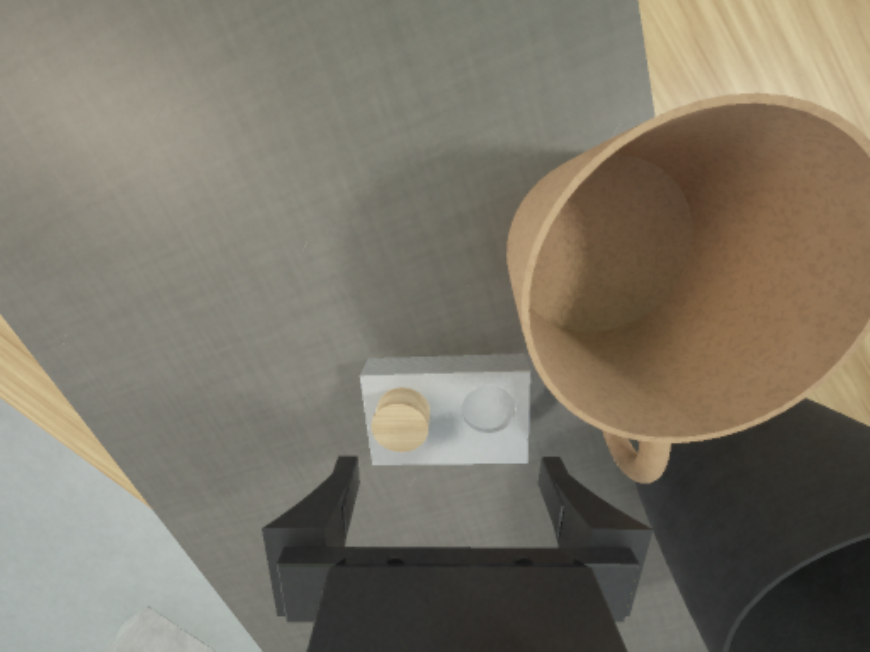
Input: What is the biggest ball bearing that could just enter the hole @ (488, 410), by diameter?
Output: 2.8 centimeters
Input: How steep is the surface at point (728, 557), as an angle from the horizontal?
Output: 88 deg
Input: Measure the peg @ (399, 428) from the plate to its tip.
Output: 1.6 centimeters
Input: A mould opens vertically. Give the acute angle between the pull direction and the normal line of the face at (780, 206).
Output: 86 deg
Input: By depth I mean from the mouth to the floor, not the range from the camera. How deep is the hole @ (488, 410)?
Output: 0.4 centimeters
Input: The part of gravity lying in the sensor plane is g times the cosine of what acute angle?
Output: 69 deg
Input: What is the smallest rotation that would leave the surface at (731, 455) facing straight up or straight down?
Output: 85 deg
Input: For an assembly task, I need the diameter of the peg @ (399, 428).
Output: 2.8 centimeters
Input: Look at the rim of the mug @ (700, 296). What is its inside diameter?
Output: 9.4 centimeters
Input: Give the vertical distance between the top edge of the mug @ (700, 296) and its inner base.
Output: 7.9 centimeters
